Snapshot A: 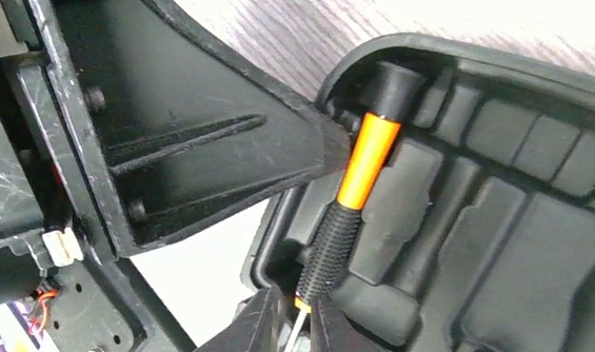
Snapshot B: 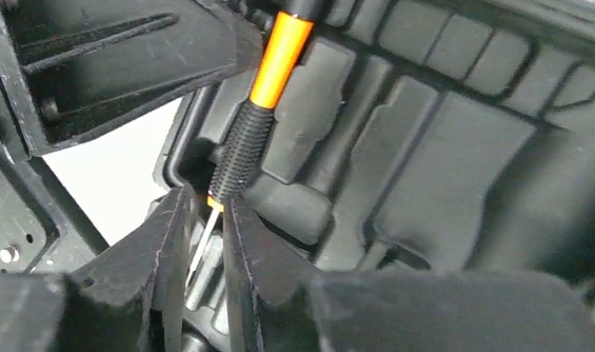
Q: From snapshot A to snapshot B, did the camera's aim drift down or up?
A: Down
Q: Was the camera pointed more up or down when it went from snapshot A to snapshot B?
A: Down
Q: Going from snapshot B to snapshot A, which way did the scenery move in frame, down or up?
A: Down
